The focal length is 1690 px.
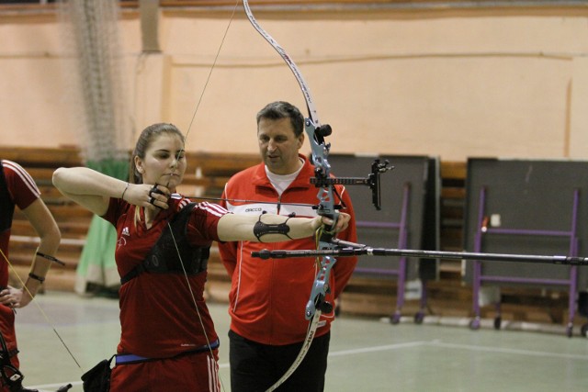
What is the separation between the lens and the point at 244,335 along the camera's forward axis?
5820 millimetres

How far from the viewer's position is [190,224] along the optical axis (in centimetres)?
461

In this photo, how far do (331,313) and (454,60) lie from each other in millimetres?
11006

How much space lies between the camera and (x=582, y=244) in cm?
1451

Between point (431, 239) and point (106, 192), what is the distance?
36.7 ft

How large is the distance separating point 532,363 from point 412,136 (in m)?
5.60

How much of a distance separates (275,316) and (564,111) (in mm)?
10434

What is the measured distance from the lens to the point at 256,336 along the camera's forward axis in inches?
227

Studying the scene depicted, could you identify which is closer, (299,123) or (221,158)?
(299,123)

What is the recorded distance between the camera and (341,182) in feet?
14.7

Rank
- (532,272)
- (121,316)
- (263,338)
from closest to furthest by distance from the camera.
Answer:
(121,316) < (263,338) < (532,272)

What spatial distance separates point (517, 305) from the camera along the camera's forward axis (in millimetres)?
15758

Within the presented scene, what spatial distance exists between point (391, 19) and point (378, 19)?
0.15 m

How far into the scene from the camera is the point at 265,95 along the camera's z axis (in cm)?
1798

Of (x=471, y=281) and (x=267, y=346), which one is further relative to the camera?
(x=471, y=281)

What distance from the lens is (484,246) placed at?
49.4 ft

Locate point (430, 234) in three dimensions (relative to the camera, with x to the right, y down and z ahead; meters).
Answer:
(1.27, 0.36, 15.73)

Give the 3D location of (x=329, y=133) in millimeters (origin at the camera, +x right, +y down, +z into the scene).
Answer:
(103, -181, 4915)

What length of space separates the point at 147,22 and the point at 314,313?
13.9 meters

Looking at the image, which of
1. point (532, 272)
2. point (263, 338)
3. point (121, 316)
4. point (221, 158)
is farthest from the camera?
point (221, 158)

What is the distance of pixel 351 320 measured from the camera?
15684mm

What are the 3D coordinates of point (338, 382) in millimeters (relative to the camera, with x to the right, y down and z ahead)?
(257, 1078, 9786)
